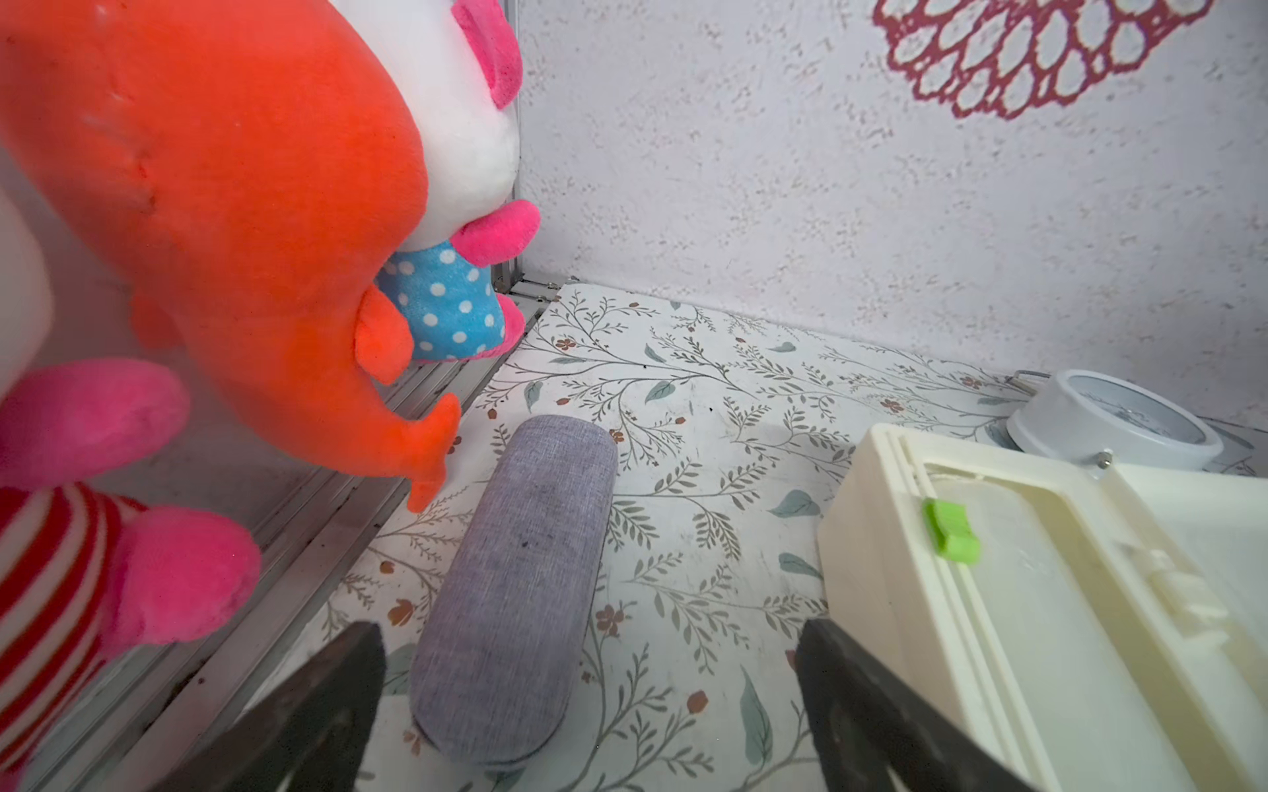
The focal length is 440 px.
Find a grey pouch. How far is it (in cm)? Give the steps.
Position in the image: (514, 583)
Edges: (450, 566), (590, 615)
Size in pixels = sqrt((590 - 450)^2 + (615 - 566)^2) = 148 px
True size ≈ 6.1 cm
Distance from the camera = focal length * true size / size in pixels = 440 * 6.1 / 148 = 18.1 cm
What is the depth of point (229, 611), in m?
0.145
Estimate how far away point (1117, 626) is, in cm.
14.5
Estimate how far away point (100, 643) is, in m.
0.130
